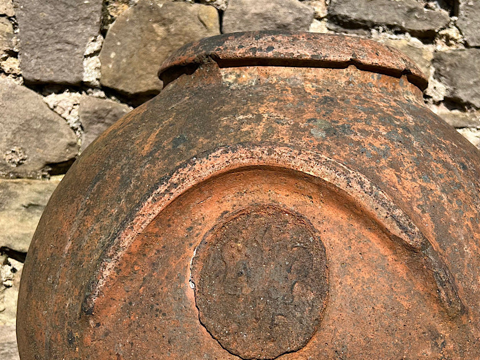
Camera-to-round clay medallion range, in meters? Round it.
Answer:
0.84 m
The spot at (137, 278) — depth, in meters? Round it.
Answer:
0.87 m
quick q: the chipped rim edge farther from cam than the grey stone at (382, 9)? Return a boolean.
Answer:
false
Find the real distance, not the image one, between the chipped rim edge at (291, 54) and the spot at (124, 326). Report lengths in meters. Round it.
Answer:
0.34 m
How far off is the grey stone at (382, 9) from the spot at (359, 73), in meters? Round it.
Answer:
0.41 m
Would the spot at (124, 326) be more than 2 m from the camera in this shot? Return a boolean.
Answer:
false
